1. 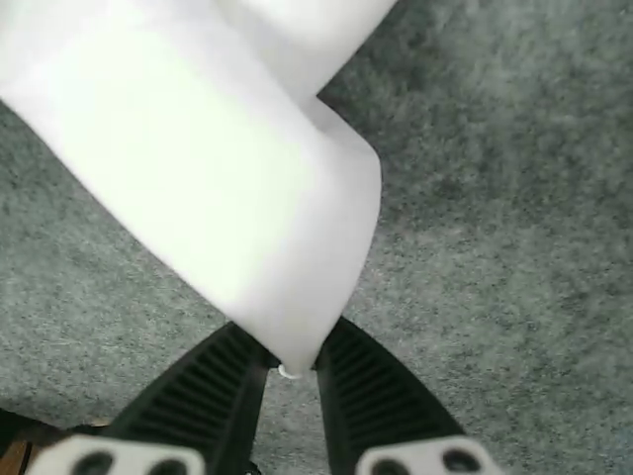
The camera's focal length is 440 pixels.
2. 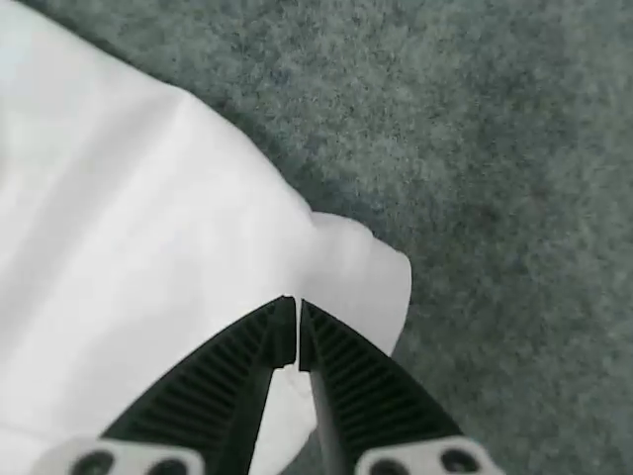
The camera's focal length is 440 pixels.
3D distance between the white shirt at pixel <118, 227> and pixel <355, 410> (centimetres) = 11.0
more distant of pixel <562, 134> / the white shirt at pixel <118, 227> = pixel <562, 134>
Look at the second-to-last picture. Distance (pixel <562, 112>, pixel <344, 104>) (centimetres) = 6.5
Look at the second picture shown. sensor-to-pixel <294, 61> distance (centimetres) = 16.6
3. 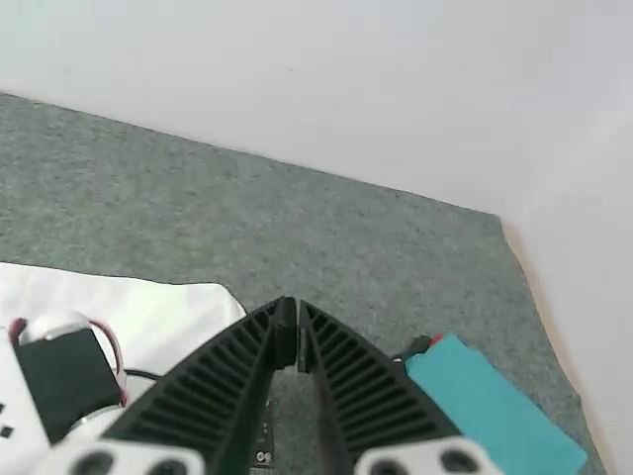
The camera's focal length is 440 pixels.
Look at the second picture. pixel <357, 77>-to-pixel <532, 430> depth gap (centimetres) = 4.2
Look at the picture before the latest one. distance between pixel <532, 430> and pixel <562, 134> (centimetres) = 13.9
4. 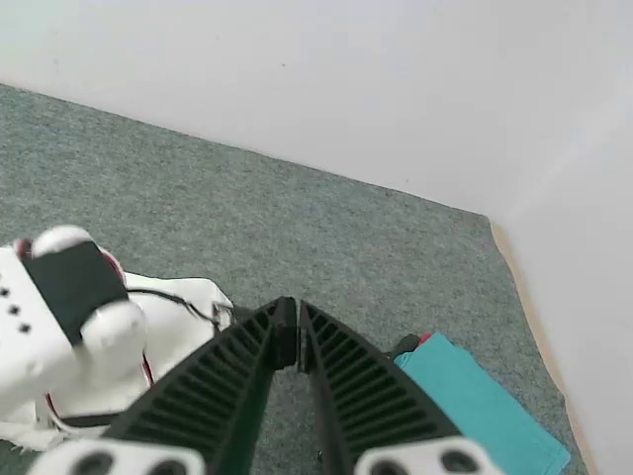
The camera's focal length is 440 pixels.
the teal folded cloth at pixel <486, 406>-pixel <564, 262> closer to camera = teal folded cloth at pixel <486, 406>
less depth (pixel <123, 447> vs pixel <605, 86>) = pixel <123, 447>
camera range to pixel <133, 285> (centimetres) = 40.0
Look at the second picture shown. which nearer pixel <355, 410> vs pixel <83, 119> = pixel <355, 410>
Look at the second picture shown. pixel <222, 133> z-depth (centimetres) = 15.6
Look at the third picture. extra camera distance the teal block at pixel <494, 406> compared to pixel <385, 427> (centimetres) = 30.7
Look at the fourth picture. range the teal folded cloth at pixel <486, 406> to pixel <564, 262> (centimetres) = 29.2
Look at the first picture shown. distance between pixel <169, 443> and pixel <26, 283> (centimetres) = 15.7
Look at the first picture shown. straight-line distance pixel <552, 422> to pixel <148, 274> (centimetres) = 20.2
